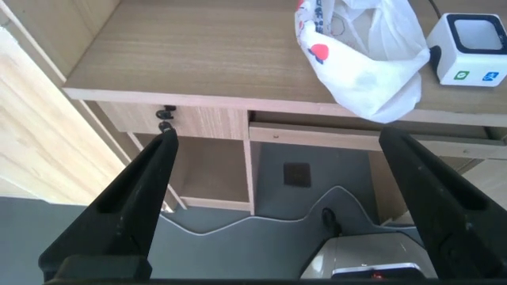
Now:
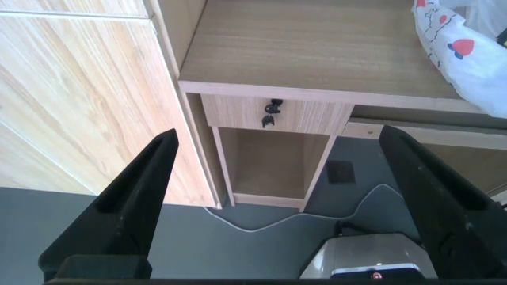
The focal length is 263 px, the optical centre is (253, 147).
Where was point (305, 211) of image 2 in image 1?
[256, 214]
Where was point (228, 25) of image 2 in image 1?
[131, 31]
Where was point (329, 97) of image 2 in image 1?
[212, 103]
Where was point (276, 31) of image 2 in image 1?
[176, 36]
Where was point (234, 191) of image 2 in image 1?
[180, 194]
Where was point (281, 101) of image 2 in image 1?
[175, 107]
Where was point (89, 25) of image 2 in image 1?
out of view
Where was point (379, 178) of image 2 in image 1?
[335, 180]
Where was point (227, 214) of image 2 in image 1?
[178, 218]
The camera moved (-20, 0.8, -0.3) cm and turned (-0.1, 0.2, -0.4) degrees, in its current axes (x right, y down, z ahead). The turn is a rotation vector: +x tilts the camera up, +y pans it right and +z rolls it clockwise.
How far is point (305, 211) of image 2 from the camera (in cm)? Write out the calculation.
Match in image 1: (256, 214)
Lens distortion: small
Without the rotation = (256, 214) rotated by (0.1, -0.2, 0.4) degrees = (255, 214)
Parallax in x = 255 - 305 = -50 px
Pixels from centre = 255 - 253 = 2 px
Depth = (focal length * move right - pixels from centre * move ahead) / parallax = (263 * (-20) - 2 * (-0.3)) / (-50) = (-5260 - (-0.6)) / (-50) = -5259.4 / (-50) = 105.2 cm
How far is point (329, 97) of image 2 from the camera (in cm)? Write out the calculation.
Match in image 1: (212, 103)
Lens distortion: small
Without the rotation = (212, 103) rotated by (0.1, -0.2, 0.4) degrees = (211, 102)
Parallax in x = 211 - 329 = -118 px
Pixels from centre = 211 - 253 = -42 px
Depth = (focal length * move right - pixels from centre * move ahead) / parallax = (263 * (-20) - (-42) * (-0.3)) / (-118) = (-5260 - 12.6) / (-118) = -5272.6 / (-118) = 44.7 cm
